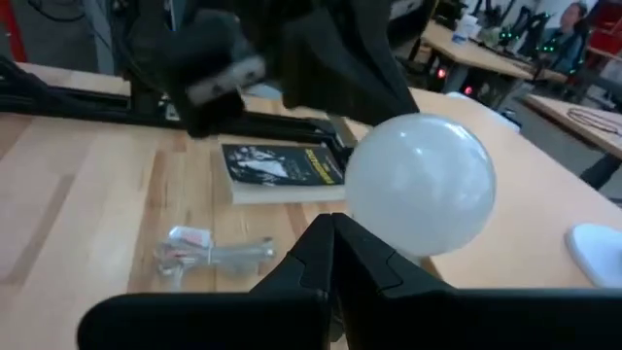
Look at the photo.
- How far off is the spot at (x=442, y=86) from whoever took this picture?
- 288.4 centimeters or so.
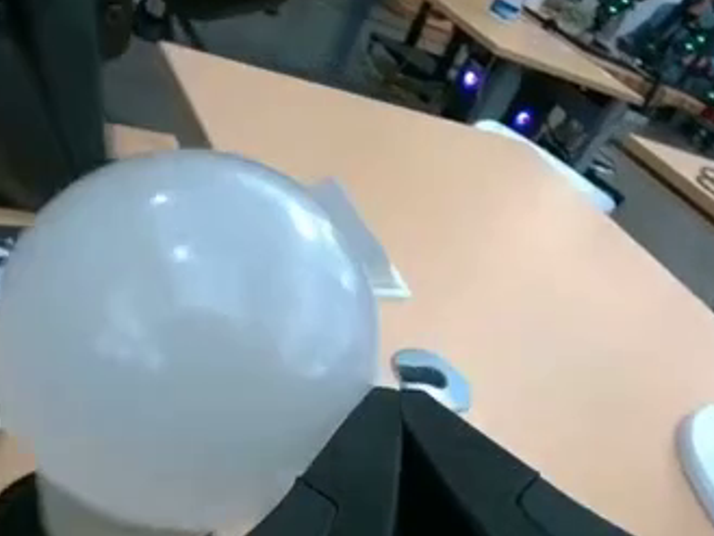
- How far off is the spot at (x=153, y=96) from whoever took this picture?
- 84.1 centimeters or so.
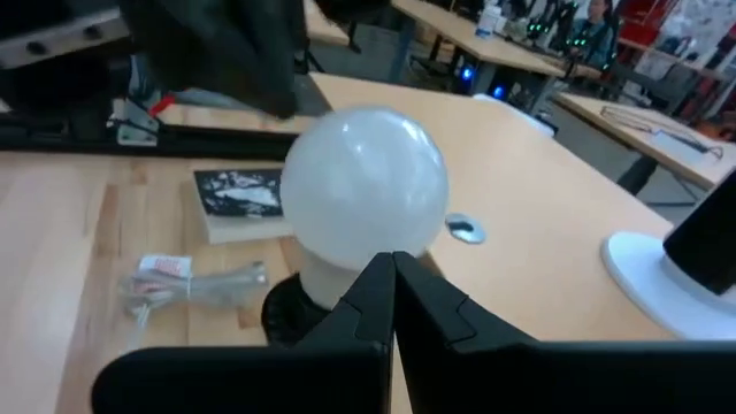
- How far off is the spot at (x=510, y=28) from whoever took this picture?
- 290.3 centimeters or so.
